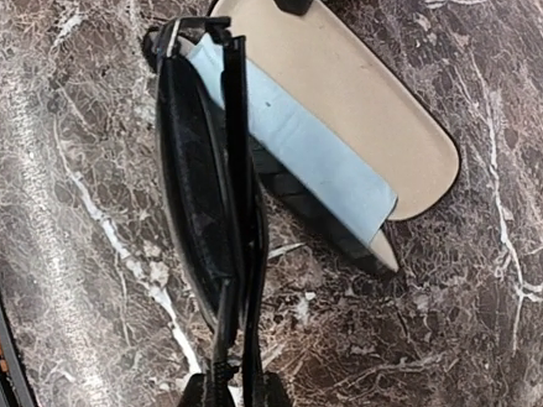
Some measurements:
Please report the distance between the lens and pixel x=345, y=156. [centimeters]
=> 21.8 centimeters
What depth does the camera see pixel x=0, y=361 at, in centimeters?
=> 20.8 centimeters
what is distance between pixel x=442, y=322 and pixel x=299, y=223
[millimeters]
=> 119 millimeters
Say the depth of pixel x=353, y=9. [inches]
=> 10.9 inches
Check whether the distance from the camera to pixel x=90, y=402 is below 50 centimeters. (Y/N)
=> Y
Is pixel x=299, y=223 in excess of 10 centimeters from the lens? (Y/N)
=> Y
